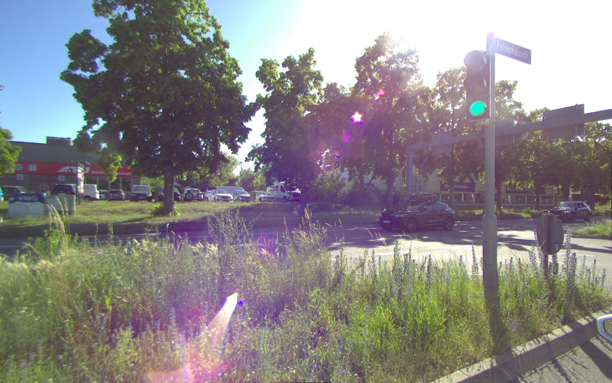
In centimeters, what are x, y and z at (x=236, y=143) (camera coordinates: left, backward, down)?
(534, -2332, -359)

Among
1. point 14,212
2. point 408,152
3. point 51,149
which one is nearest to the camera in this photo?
point 14,212

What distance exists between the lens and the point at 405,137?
93.2 feet

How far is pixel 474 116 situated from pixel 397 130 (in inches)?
1031

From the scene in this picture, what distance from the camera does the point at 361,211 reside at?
28.3 meters

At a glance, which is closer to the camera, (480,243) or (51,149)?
(480,243)

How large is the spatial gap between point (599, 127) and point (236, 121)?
6608 cm

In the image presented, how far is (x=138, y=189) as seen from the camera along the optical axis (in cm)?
2761

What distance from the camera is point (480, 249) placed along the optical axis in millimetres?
3984

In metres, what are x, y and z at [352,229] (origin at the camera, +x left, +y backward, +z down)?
(-2.23, -15.75, 1.71)

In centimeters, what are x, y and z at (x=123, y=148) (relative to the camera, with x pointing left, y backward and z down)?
(1184, -2013, -279)

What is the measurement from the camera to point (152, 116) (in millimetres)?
20799

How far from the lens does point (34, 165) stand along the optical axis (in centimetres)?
4291

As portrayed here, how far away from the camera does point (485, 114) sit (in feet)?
12.6

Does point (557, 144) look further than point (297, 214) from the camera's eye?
Yes

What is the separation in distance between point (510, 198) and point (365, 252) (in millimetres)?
62377

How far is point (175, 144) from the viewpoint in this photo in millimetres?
20304

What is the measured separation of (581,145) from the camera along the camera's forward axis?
4952 cm

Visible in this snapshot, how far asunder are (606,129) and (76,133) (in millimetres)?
75666

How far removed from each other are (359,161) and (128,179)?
45102 millimetres

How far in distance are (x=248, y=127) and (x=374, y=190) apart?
3030 cm

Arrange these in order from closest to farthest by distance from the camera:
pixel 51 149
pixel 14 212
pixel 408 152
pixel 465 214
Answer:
pixel 14 212 → pixel 408 152 → pixel 465 214 → pixel 51 149

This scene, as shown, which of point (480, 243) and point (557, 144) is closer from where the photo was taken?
point (480, 243)
